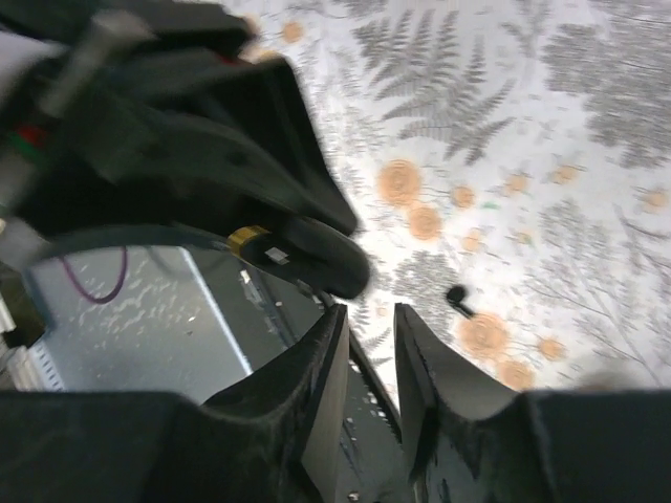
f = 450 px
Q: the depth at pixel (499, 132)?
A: Around 34.1 cm.
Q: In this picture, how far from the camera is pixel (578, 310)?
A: About 32.8 cm from the camera.
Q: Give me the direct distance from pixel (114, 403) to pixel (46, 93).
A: Just about 10.7 cm.
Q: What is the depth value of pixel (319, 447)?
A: Close to 9.8 cm.
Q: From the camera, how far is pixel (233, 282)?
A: Roughly 49.3 cm.
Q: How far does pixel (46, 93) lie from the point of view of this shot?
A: About 11.3 cm.
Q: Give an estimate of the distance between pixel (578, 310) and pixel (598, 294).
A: About 1.9 cm apart.
